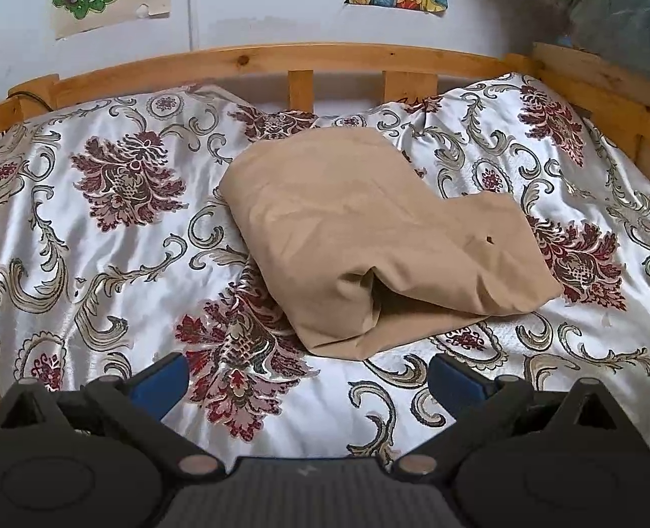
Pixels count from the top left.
Question: How much is the distance from the wooden bed rail near (254, 60) to the white satin bedspread near (103, 279)?
A) 485 mm B) 711 mm
Answer: A)

Question: Give me the range from the camera to the surface at (526, 105).
A) 1555 mm B) 554 mm C) 1102 mm D) 782 mm
Answer: B)

Question: How far away does the surface at (274, 504) sit from the point where this was shot?
A) 24 mm B) 49 mm
Answer: B)

Question: The white satin bedspread near (103, 279) further away than the wooden bed rail near (254, 60)?
A) No B) Yes
Answer: A)

Question: Between the surface at (515, 34) and the tan garment near (370, 229), what's closest to the camera?
A) the tan garment near (370, 229) B) the surface at (515, 34)
Answer: A)

Question: Kindly provide the distance between the tan garment near (370, 229) and the surface at (254, 376).
A) 135 mm B) 191 mm
Answer: A)

Question: which is nearer, the surface at (254, 376) or the surface at (192, 95)
A) the surface at (254, 376) B) the surface at (192, 95)
Answer: A)

